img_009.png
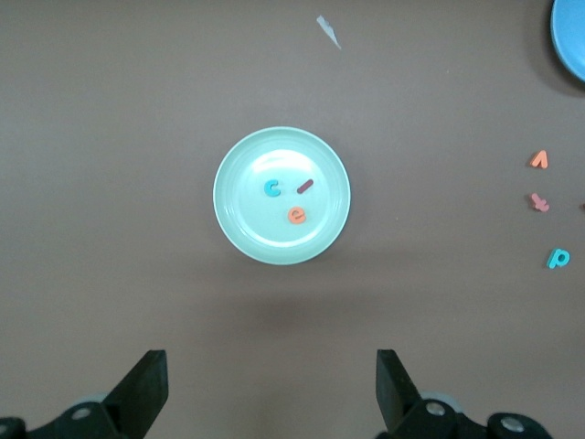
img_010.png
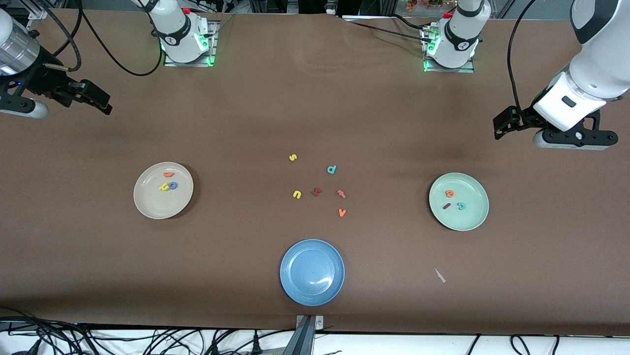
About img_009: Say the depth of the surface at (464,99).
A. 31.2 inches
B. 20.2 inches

B. 20.2 inches

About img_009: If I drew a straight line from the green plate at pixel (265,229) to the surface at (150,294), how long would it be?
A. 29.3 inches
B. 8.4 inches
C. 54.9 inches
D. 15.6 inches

B. 8.4 inches

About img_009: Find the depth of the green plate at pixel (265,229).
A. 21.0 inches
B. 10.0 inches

A. 21.0 inches

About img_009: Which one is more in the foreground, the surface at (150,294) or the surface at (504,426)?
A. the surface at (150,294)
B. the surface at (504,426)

B. the surface at (504,426)

